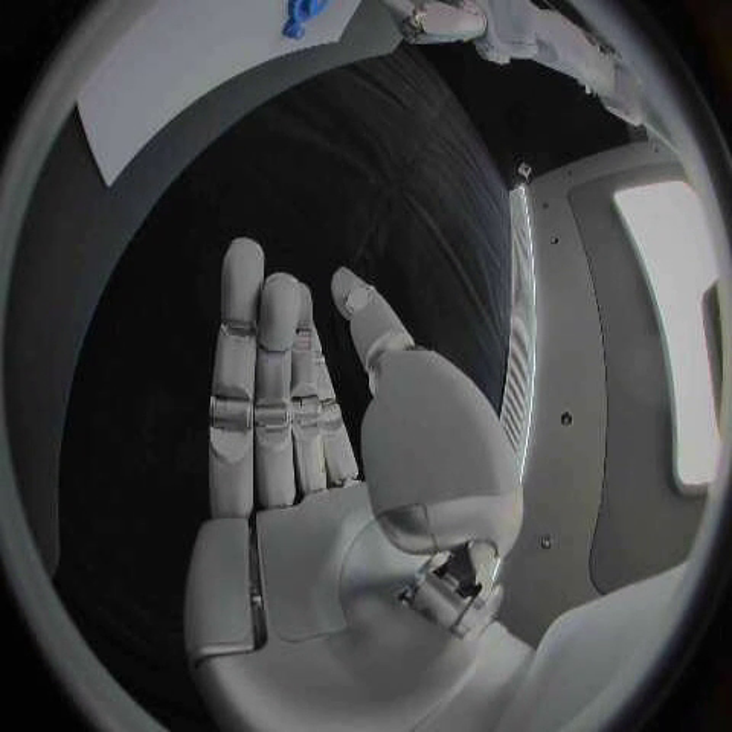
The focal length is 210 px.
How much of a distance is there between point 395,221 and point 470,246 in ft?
2.38

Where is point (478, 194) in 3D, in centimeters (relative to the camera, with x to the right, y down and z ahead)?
(101.3, -117.6, 135.8)

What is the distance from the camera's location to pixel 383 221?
0.75 metres

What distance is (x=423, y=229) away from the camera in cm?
89.6

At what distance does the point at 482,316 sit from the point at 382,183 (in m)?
0.94

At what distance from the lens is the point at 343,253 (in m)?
0.64

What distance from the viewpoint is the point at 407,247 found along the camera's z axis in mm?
830

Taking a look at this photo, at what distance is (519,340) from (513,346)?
0.227 ft

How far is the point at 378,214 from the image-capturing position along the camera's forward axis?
2.417ft

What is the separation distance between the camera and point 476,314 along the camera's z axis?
1.18 metres

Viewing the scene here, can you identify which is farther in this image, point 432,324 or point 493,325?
point 493,325

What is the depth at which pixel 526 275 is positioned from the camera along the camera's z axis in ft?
5.07

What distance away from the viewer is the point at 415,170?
0.89 metres

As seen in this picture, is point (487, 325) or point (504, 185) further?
point (504, 185)

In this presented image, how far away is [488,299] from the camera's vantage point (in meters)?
1.30

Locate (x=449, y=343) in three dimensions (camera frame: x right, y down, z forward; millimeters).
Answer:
(453, -88, 984)

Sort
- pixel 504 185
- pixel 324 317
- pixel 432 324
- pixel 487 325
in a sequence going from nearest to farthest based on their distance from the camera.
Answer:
pixel 324 317 < pixel 432 324 < pixel 487 325 < pixel 504 185

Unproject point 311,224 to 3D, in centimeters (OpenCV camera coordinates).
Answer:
(-15.0, -35.0, 57.2)

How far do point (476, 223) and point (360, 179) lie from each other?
109.9 cm

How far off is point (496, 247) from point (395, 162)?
1.26 metres

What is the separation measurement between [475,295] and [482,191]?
103.5cm

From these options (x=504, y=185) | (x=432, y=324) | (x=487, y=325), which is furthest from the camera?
(x=504, y=185)

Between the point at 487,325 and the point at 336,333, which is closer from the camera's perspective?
the point at 336,333
